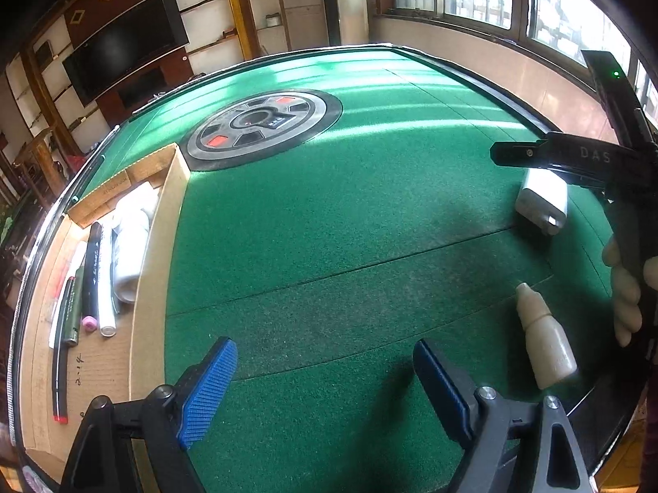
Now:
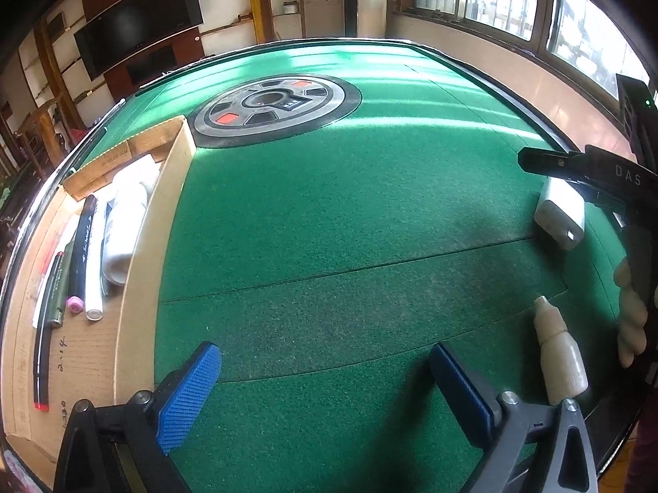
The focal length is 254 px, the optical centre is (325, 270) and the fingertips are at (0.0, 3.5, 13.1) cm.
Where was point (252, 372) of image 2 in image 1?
[250, 371]
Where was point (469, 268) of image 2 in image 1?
[447, 263]
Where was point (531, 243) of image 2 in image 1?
[512, 232]
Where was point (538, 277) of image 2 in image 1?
[520, 266]
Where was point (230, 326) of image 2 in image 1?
[230, 332]
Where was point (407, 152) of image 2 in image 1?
[386, 157]
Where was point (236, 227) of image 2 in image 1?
[230, 244]
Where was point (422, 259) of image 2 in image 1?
[401, 258]
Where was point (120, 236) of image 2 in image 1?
[127, 258]
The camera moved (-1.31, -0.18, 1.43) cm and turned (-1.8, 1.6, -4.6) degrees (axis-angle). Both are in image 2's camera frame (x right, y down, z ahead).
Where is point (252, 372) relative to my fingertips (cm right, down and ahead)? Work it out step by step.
Same point in image 1: (250, 371)
Lens distortion: too large to triangulate
Depth by eye ≈ 11.1 cm
Right of the camera ≈ -3.5 cm
Down from the camera ≈ 4.9 cm
Offset = (right, down, depth) - fingertips = (-3.5, 4.9, 11.1) - (0.0, 3.5, 13.1) = (-3.5, 1.4, -2.0) cm
Is that point where the fingertips would close? maybe
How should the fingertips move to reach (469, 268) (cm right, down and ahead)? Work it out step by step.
Same point in image 1: (447, 263)
Lens distortion: too large to triangulate
Depth by eye ≈ 13.4 cm
Right of the camera ≈ 8.6 cm
Down from the camera ≈ -0.1 cm
Offset = (right, down, depth) - fingertips = (8.6, -0.1, 13.4) - (0.0, 3.5, 13.1) = (8.6, -3.6, 0.3) cm
Is that point where the fingertips would close? no
